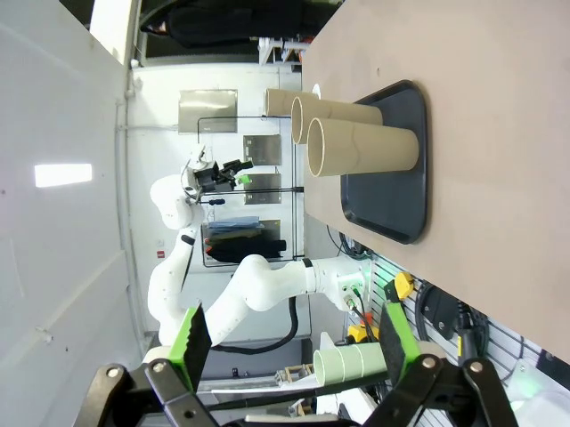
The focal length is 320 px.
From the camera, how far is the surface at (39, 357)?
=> around 169.1 centimetres
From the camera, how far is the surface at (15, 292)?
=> around 155.1 centimetres
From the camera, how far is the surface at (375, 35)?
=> around 54.7 centimetres
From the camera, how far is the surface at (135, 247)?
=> around 406.6 centimetres
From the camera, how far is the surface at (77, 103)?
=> around 249.2 centimetres
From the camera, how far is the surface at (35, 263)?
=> around 185.0 centimetres
